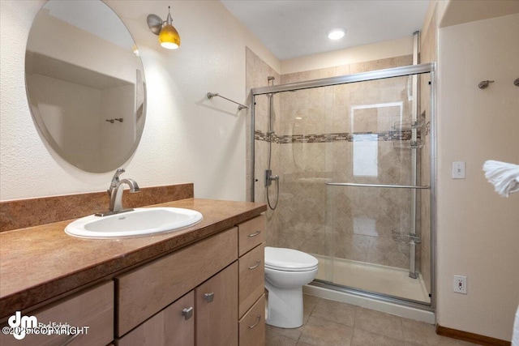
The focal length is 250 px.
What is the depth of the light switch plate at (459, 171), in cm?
165.5
